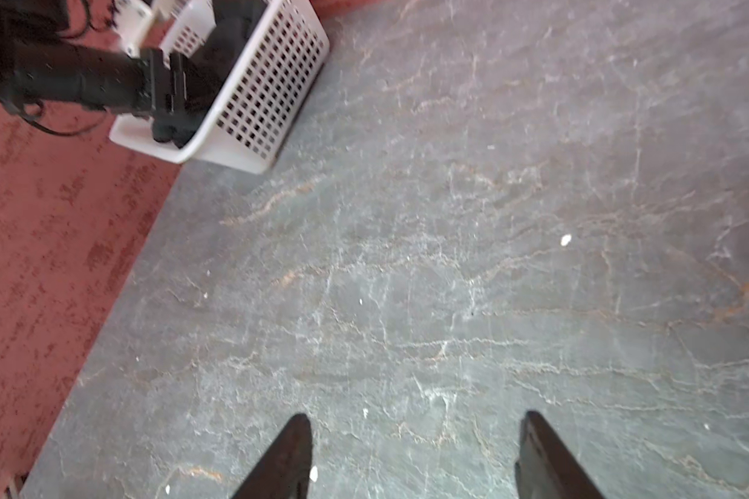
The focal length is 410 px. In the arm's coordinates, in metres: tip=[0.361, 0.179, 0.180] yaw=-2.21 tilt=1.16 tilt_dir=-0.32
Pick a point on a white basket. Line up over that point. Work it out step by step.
White basket: pixel (255, 107)
Spot straight below the gripper: (592, 469)
Gap right in the picture ≈ -0.267 m
Gap up in the picture ≈ 0.339 m
Picture right, in the arm's axes = (cos(yaw), sin(yaw)) = (cos(-2.21), sin(-2.21)) = (-0.597, -0.803)
Picture up, in the arm's axes = (-sin(yaw), cos(yaw)) = (0.803, -0.597)
Move = gap right · picture right + gap up · picture up = -0.267 · (-0.597, -0.803) + 0.339 · (0.803, -0.597) = (0.432, 0.012) m
New position = tip + move = (0.361, 0.179) + (0.432, 0.012) = (0.793, 0.191) m
Distance to move = √(0.432² + 0.012²) = 0.432 m
Lined up before moving (within 0.02 m)? 0.432 ≥ 0.02, so no
